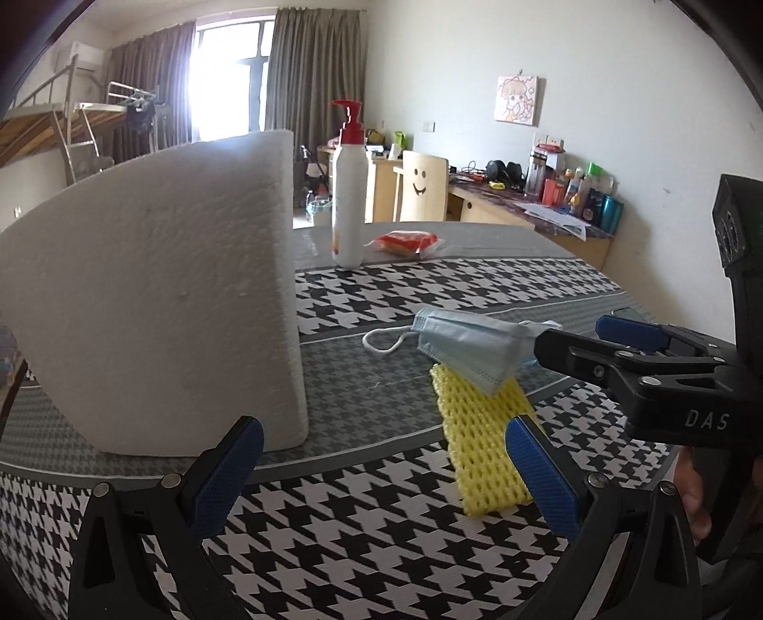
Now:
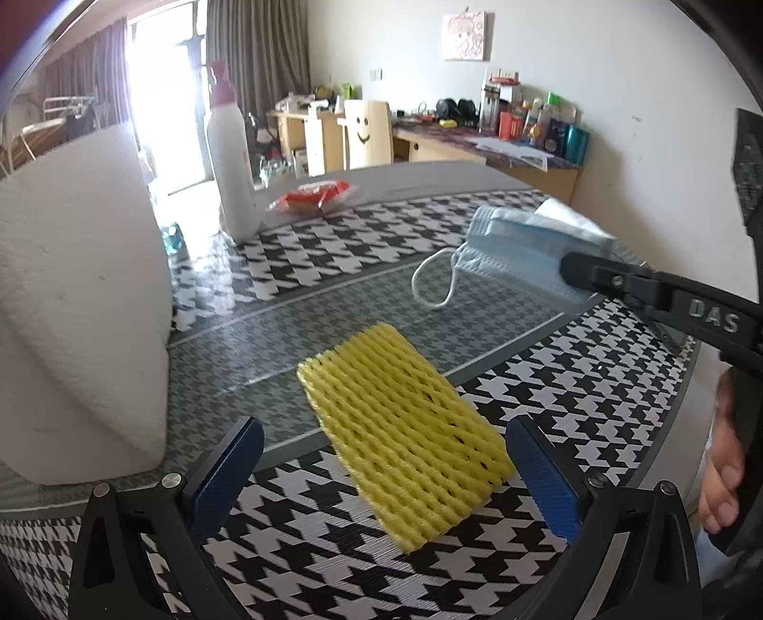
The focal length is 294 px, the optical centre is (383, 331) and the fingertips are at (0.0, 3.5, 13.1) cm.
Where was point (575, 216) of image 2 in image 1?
[607, 285]
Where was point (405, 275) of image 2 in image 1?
[494, 320]
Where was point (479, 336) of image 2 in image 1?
[535, 375]
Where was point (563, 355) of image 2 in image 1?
[580, 404]
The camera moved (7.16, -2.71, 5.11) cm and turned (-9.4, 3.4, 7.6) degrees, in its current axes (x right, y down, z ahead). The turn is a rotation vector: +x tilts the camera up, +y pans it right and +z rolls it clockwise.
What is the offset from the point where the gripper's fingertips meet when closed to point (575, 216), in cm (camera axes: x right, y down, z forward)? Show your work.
Same point in image 1: (607, 285)
Lens distortion: too large to triangulate
Depth ≈ 14.2 cm
Right of the camera ≈ 11.8 cm
Down from the camera ≈ -7.1 cm
From the fingertips = (right, down, depth) - fingertips = (11.8, -7.1, 14.2) - (0.0, 3.5, 13.1) = (11.8, -10.6, 1.1) cm
Between the fingers? no
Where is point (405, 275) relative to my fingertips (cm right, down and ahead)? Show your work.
Same point in image 1: (494, 320)
Lens distortion: too large to triangulate
Depth ≈ 22.7 cm
Right of the camera = (x - centre x) * depth / focal length = (405 - 383) * 22.7 / 294 = 1.7 cm
Down from the camera = (y - centre y) * depth / focal length = (275 - 331) * 22.7 / 294 = -4.3 cm
From the fingertips = (right, down, depth) - fingertips = (1.7, -4.3, 22.7) - (0.0, 3.5, 13.1) = (1.7, -7.8, 9.6) cm
Between the fingers? no
